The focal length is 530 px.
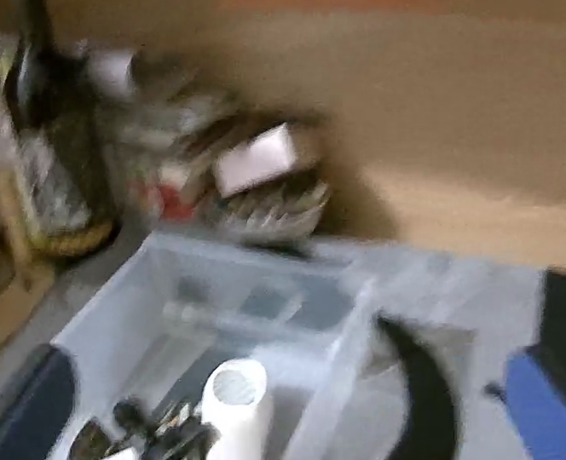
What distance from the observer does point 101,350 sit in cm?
32.2

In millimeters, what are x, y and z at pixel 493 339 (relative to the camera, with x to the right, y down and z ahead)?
(153, 81, 356)

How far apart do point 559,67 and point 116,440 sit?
41.9 centimetres

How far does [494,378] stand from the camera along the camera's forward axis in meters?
0.328

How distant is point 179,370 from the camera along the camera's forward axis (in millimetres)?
357

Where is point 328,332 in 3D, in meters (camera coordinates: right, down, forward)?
(0.030, 0.069, 0.347)

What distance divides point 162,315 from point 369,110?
0.827 feet

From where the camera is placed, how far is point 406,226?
50.3 cm

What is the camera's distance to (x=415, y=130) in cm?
45.2

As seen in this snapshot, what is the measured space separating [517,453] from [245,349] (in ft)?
0.657

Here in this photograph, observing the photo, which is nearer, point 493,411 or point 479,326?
point 493,411

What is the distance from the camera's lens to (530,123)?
404 millimetres

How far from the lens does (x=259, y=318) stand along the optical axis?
14.46 inches

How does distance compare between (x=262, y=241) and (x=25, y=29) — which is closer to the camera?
(x=25, y=29)

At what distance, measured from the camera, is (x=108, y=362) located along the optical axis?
1.088 feet

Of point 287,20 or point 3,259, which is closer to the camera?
point 287,20

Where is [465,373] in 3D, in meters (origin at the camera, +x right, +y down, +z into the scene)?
(0.124, 0.099, 0.336)

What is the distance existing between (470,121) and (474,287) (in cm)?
14.2

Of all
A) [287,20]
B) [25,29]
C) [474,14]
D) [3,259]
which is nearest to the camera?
[25,29]

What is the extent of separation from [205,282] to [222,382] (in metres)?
0.084

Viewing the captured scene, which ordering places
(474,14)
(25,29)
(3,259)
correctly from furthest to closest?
(3,259)
(474,14)
(25,29)

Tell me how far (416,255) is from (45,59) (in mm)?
346

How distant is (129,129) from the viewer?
433 millimetres
